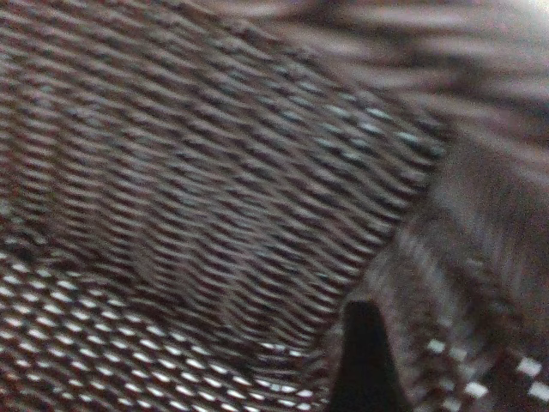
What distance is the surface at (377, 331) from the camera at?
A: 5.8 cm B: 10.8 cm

B

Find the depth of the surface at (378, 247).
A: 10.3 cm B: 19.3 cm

B

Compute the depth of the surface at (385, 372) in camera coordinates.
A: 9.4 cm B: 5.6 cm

A

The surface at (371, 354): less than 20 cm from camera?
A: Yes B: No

A

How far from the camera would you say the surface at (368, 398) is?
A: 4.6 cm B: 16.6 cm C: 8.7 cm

C

